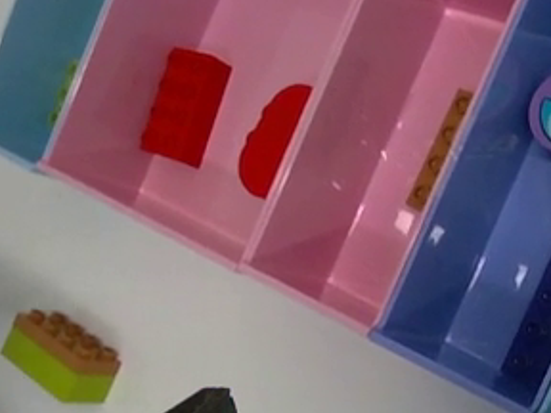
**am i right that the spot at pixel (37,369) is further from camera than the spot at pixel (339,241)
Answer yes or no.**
Yes.

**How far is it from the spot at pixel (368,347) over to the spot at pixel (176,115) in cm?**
17.8 cm.

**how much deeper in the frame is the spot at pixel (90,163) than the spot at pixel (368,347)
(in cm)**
7.3 cm.

